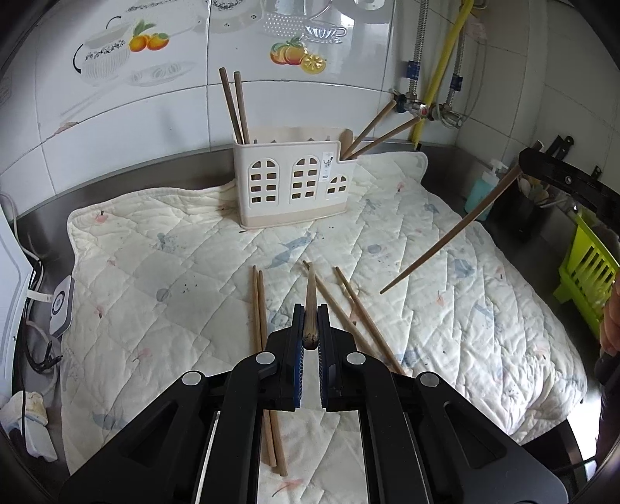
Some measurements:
Q: Find the cream utensil holder. Give the pixel, then the depth in centimetres. If it isn't there, say "unknown".
A: [294, 182], 34.0cm
Q: Find the white quilted mat. Give the pixel, then the depth in centimetres. If it isn't there, say "unknown".
A: [174, 248], 31.9cm
Q: Where in the image do you see a wooden chopstick, and how far from the camera (in centimetres)? If it isn't there, say "unknown".
A: [310, 306], 12.9cm
